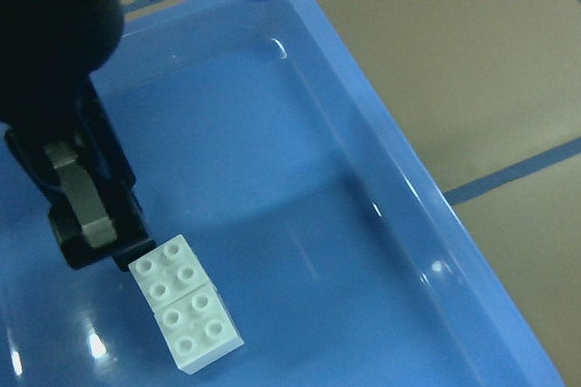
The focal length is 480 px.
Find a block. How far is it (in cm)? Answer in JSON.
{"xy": [198, 329], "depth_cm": 23.9}
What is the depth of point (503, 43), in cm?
32.9
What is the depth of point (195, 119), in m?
0.313
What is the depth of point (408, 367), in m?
0.247
